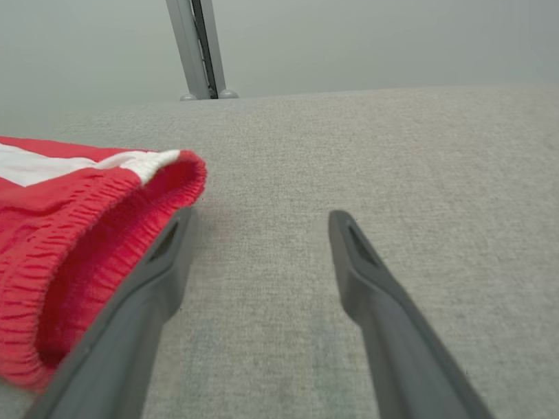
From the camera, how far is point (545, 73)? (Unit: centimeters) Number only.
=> 58.0
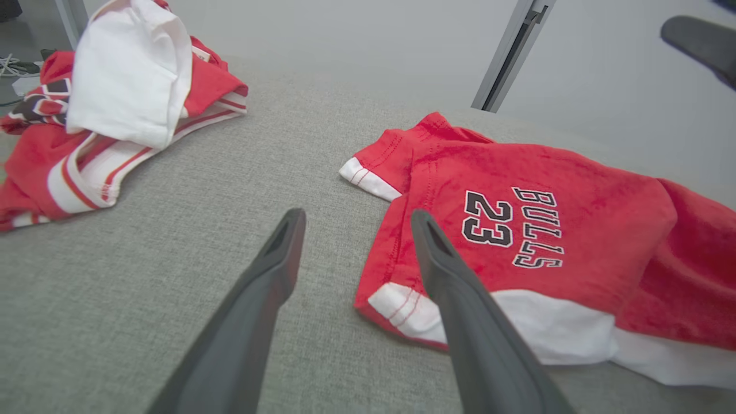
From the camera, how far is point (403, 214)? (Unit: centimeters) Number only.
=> 18.3
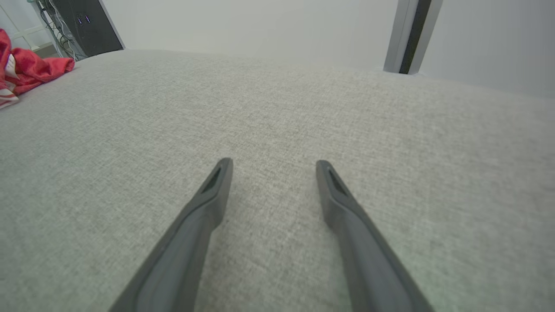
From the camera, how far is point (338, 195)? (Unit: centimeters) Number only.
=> 8.3
